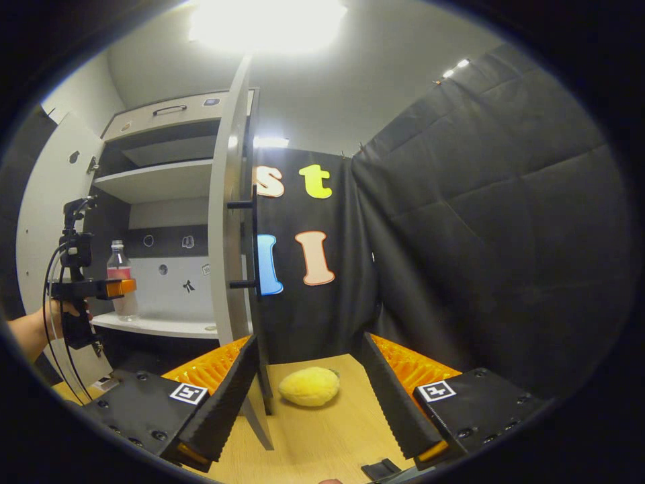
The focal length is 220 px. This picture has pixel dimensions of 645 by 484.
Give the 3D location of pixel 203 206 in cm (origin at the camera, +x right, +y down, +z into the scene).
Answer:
(-43.9, -15.6, 70.6)

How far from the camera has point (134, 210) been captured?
0.612 metres

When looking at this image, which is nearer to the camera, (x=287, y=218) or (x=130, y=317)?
(x=130, y=317)

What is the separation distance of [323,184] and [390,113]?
138.3 centimetres

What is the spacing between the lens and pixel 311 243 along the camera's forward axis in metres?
1.067

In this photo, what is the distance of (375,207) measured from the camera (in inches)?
44.61

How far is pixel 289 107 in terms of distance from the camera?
62.32 inches

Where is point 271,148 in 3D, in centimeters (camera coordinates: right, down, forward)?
(-30.0, -64.4, 116.1)

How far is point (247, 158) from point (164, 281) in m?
0.597

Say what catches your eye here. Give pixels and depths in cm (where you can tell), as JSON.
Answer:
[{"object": "light wooden tabletop", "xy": [321, 436]}, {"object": "yellow fuzzy lemon-shaped toy", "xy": [309, 386], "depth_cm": 47.2}]

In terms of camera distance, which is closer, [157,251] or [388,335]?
[157,251]

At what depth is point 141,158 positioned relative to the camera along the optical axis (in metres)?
0.545

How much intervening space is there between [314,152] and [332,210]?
19.24 inches

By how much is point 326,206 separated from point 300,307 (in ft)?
2.047

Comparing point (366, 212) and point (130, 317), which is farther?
point (366, 212)

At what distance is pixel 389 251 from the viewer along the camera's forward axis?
1.023 metres

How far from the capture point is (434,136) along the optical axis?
2.312ft

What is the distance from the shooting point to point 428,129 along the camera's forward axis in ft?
2.387
